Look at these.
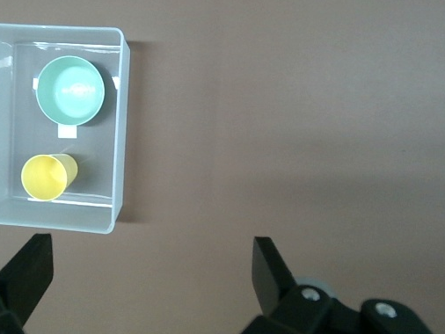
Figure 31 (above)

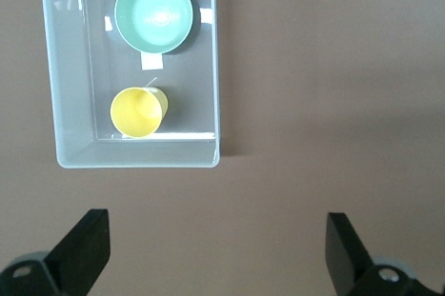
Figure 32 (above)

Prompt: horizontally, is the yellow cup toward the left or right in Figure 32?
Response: Left

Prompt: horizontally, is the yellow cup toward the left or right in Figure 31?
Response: Left

